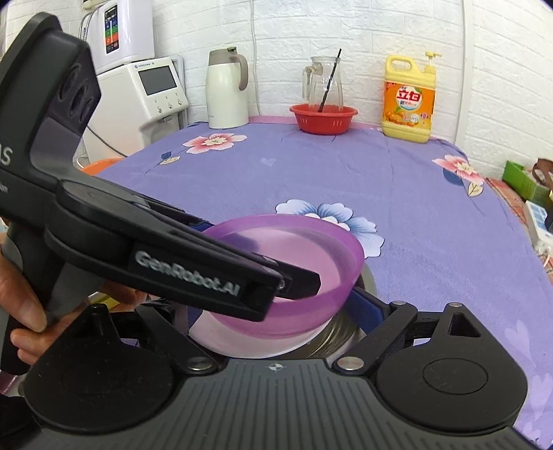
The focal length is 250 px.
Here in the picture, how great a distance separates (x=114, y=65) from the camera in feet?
1.983

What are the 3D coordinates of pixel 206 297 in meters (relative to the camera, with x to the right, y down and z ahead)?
(-0.024, 0.024, 0.082)

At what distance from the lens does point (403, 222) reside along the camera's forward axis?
0.957 feet

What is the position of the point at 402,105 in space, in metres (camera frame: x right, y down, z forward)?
(0.321, -0.306, 0.555)

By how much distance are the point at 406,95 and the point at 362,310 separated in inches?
24.81

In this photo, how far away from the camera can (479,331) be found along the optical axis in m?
0.062

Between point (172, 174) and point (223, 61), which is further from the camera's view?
point (223, 61)

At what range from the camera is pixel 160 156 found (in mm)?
545

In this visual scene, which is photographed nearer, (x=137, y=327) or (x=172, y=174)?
(x=137, y=327)

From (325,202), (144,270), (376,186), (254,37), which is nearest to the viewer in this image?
(144,270)

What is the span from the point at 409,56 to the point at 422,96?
0.527ft

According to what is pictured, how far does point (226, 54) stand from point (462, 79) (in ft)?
2.297

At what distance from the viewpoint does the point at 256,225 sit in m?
0.163

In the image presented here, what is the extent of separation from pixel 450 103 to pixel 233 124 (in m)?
0.666

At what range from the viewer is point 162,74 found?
70.4cm

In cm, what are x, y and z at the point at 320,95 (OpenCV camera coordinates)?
(11.0, -33.0, 59.4)

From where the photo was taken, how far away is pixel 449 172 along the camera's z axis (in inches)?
15.41

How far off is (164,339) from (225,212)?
0.879 ft

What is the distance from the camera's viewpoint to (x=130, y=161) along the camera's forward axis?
54.2 cm

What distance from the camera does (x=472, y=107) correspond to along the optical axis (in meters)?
0.551

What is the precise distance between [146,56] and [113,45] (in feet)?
0.434

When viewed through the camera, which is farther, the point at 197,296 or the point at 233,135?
the point at 233,135

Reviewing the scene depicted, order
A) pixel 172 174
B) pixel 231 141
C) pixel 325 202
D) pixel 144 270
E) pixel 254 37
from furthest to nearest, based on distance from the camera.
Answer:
pixel 254 37
pixel 231 141
pixel 172 174
pixel 325 202
pixel 144 270
